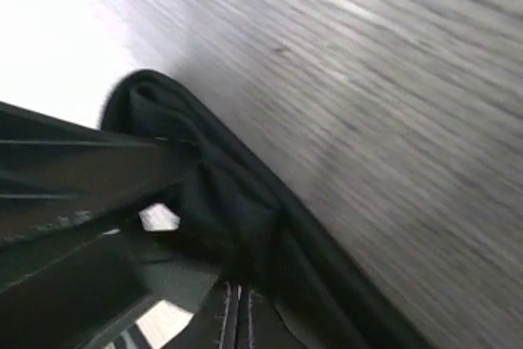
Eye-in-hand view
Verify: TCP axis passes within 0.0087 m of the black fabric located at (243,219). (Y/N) N
